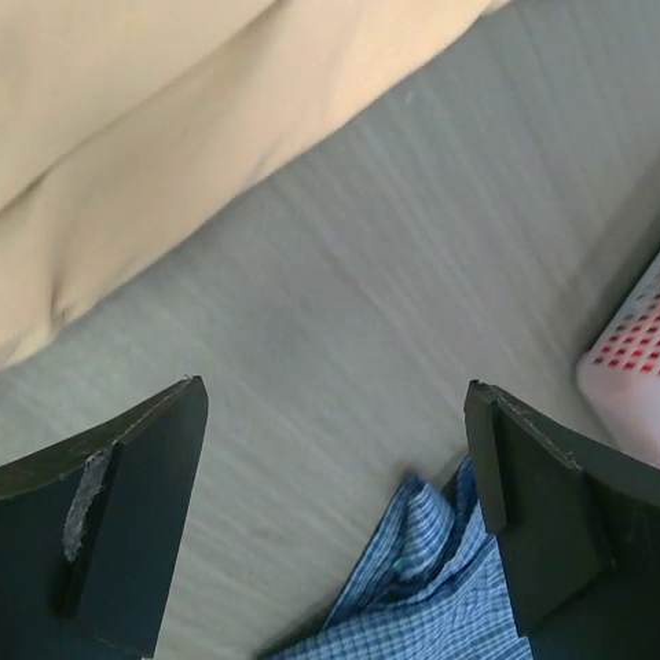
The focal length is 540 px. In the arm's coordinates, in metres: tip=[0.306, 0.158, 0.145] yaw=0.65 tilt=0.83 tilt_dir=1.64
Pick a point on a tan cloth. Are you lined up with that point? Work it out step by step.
Tan cloth: at (80, 131)
Spot straight below the gripper: (202, 317)
Error right in the picture ≈ -0.047 m
Error up in the picture ≈ 0.081 m
Picture right, in the arm's axes = (cos(yaw), sin(yaw)) = (cos(0.65), sin(0.65)) = (0.796, 0.605)
Picture up, in the arm's axes = (-sin(yaw), cos(yaw)) = (-0.605, 0.796)
Move = error right × picture right + error up × picture up = -0.047 × (0.796, 0.605) + 0.081 × (-0.605, 0.796) = (-0.086, 0.036) m
Target = tip + move = (0.306, 0.158) + (-0.086, 0.036) = (0.220, 0.194) m
Length of the move = √((-0.086)² + 0.036²) = 0.093 m
Lined up (within 0.02 m)? 0.093 ≥ 0.02, so no
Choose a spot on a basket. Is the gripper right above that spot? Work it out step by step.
Basket: at (652, 365)
Spot straight below the gripper: (202, 317)
Error right in the picture ≈ 0.279 m
Error up in the picture ≈ -0.046 m
Picture right, in the arm's axes = (cos(yaw), sin(yaw)) = (cos(0.65), sin(0.65)) = (0.796, 0.605)
Picture up, in the arm's axes = (-sin(yaw), cos(yaw)) = (-0.605, 0.796)
Move = error right × picture right + error up × picture up = 0.279 × (0.796, 0.605) + (-0.046) × (-0.605, 0.796) = (0.250, 0.132) m
Target = tip + move = (0.306, 0.158) + (0.250, 0.132) = (0.556, 0.290) m
Length of the move = √(0.250² + 0.132²) = 0.283 m
Lined up (within 0.02 m)? 0.283 ≥ 0.02, so no
